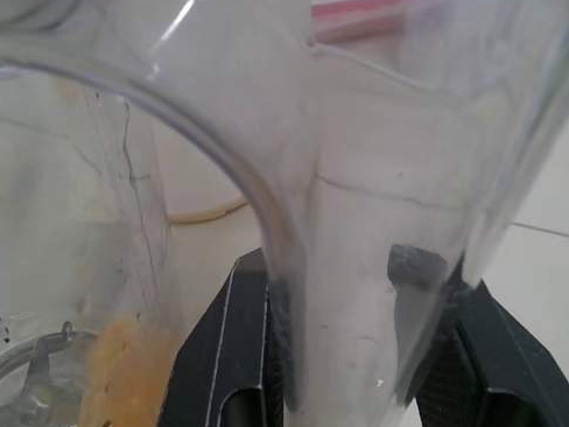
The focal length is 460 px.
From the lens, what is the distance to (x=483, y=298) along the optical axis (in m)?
0.074

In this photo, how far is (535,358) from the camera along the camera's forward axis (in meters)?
0.066

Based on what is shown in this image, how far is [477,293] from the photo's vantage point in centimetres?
7.5

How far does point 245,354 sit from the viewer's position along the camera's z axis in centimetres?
6.3

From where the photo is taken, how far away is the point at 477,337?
0.067 meters
